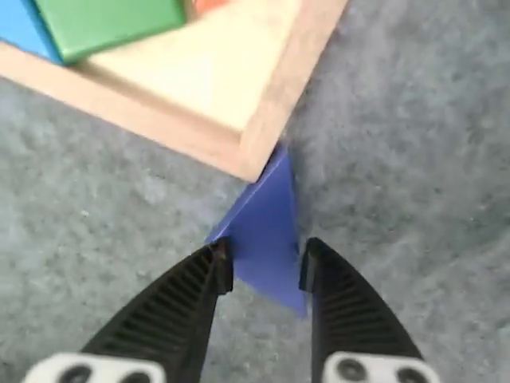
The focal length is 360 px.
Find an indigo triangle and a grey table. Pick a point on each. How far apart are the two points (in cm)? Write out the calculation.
Indigo triangle: pixel (266, 215), depth ~ 11.8 cm
Grey table: pixel (414, 120), depth ~ 11.2 cm
Difference across the image ~ 5.4 cm
Depth difference = 11.8 - 11.2 = 0.6 cm
Distance = sqrt(difference across the image**2 + depth difference**2) = sqrt(5.4**2 + 0.6**2) = 5.4 cm
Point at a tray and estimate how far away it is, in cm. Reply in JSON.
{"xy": [266, 136], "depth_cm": 10.6}
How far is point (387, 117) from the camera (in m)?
0.11
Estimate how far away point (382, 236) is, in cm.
12.9
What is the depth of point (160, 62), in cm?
10.4
